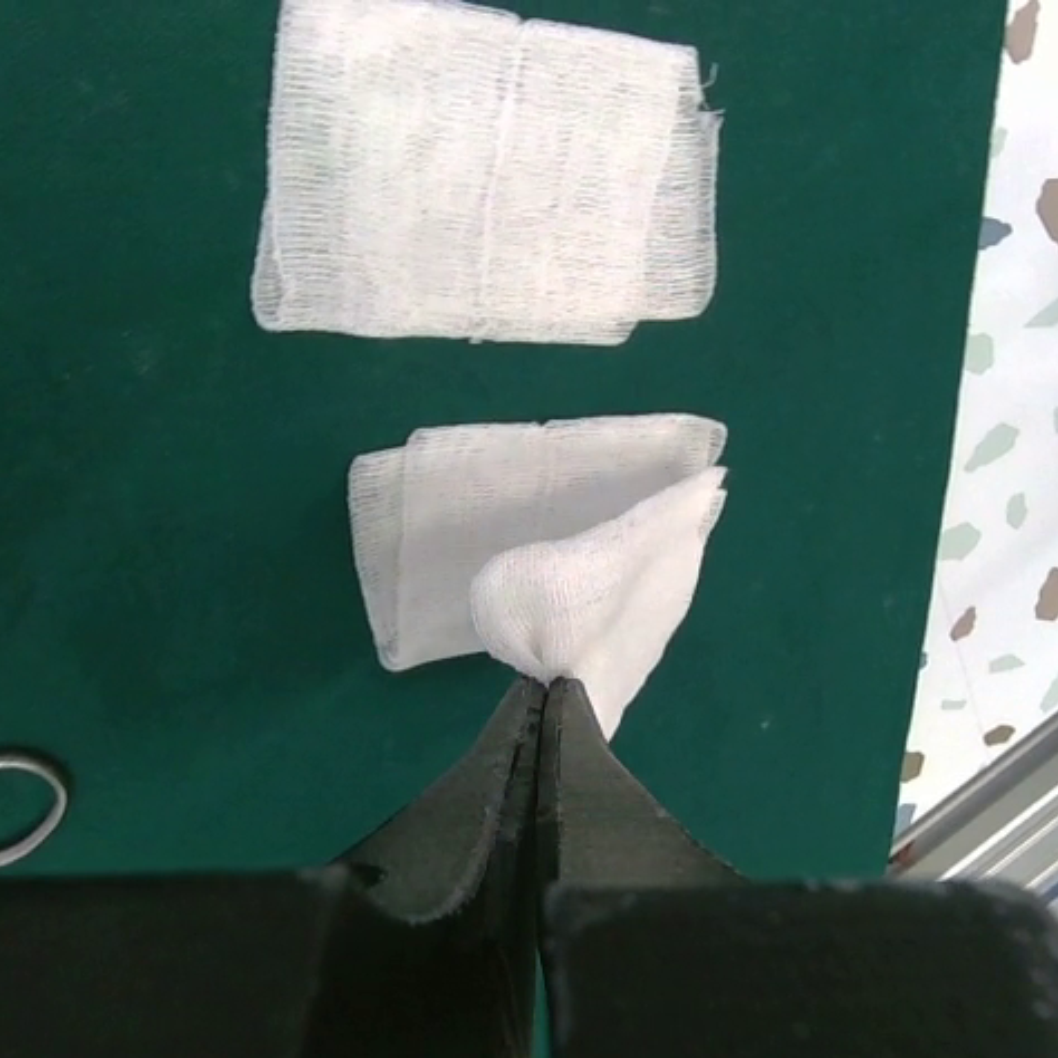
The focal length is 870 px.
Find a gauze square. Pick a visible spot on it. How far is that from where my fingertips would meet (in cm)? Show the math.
Where the fingertips would meet: pixel (551, 687), depth ~ 14.8 cm
Gauze square: pixel (487, 172), depth ~ 13.9 cm
Ahead = object depth - fingertip depth = 13.9 - 14.8 = -0.9 cm
Right of the fingertips ~ -1.0 cm
Down from the fingertips ~ -8.4 cm
Straight-line distance = sqrt(ahead**2 + right**2 + down**2) = sqrt((-0.9)**2 + (-1.0)**2 + (-8.4)**2) = 8.5 cm
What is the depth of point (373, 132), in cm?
13.0
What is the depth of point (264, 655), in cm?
16.2
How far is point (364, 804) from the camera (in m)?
0.188
